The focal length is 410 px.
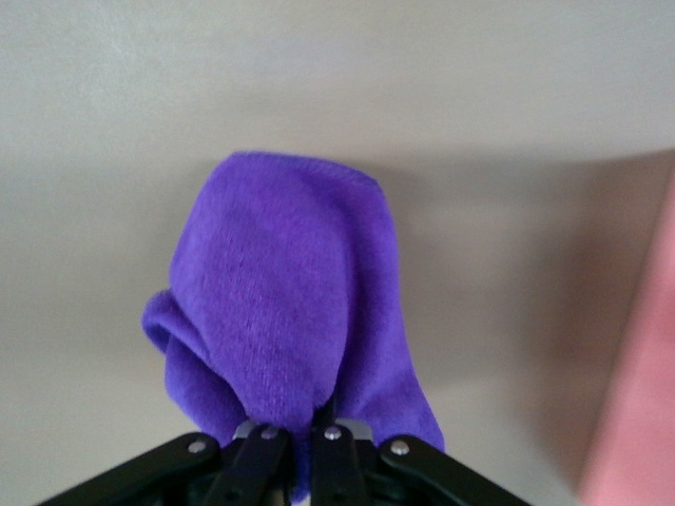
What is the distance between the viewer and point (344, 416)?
0.164 metres

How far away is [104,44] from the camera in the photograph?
209 mm

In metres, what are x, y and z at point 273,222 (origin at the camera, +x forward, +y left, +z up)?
(0.174, 0.028, 0.013)

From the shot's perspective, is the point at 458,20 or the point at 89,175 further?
the point at 89,175

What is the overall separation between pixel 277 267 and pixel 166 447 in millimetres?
76

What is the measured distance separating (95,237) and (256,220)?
5.23 inches

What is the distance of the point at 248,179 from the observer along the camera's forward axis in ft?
0.608

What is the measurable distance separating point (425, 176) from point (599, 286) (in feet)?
0.461

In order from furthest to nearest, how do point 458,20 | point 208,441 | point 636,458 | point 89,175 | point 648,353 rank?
point 636,458, point 648,353, point 89,175, point 458,20, point 208,441

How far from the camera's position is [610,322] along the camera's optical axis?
0.275 metres

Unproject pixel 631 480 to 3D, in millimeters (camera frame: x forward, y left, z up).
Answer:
(323, -232, -180)

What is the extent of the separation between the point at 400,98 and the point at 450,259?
102 millimetres

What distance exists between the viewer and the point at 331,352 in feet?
0.518

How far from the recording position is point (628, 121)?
0.756 ft

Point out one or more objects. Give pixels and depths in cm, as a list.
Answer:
- cloth [285,305]: 15.9 cm

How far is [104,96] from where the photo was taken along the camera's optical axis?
21.7 centimetres

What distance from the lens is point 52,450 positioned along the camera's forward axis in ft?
0.977

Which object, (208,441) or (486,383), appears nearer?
(208,441)
